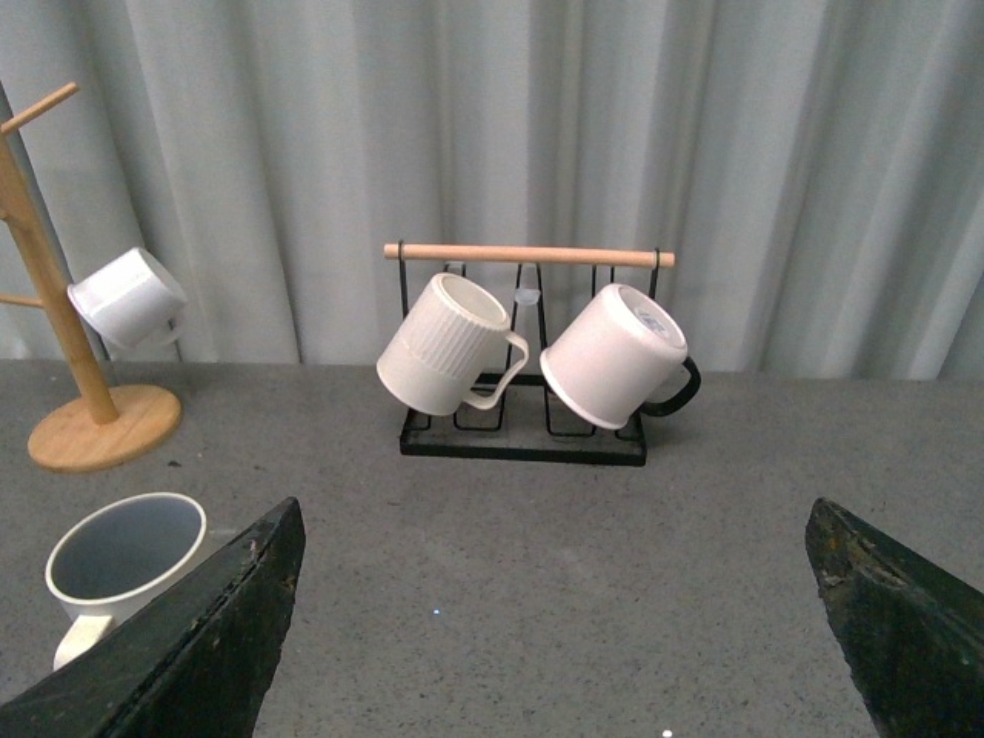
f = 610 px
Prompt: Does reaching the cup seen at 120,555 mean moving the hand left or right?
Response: Left.

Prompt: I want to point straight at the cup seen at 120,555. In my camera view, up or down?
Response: Down.

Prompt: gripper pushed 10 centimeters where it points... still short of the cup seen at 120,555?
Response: Yes.

